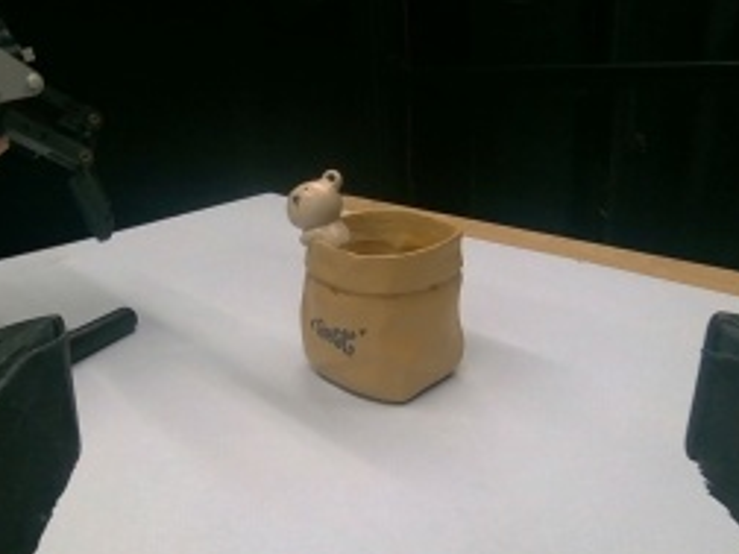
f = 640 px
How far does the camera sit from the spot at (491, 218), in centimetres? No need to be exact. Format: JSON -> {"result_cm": 178}
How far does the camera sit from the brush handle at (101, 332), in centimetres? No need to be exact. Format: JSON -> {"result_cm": 38}
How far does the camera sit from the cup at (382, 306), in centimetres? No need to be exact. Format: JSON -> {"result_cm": 29}
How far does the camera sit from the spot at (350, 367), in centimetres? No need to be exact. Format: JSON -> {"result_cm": 31}
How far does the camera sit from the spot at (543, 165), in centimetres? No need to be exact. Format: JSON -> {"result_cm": 167}
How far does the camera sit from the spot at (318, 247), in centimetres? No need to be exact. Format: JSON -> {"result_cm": 30}
